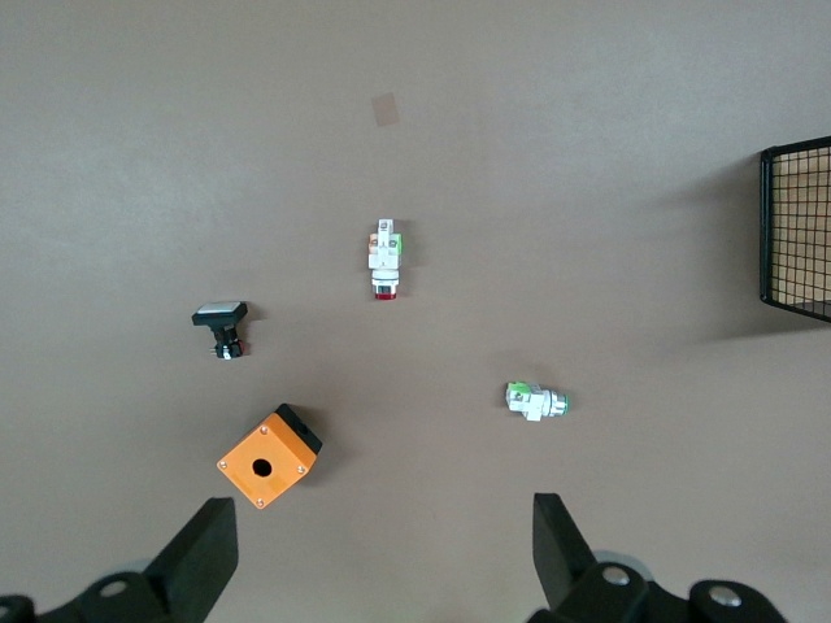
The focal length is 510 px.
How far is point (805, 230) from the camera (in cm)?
48.5
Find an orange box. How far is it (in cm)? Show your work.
Pixel: (278, 453)
Edge pixels: (239, 488), (306, 427)
Span in the image = √((306 - 239)² + (488 - 427)²) = 91 px
Actual span ≈ 9.6 cm
Distance from the camera = focal length · actual span / span in the image = 510 · 9.6 / 91 = 53.8 cm
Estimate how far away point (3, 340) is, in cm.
59.5
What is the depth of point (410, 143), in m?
0.52
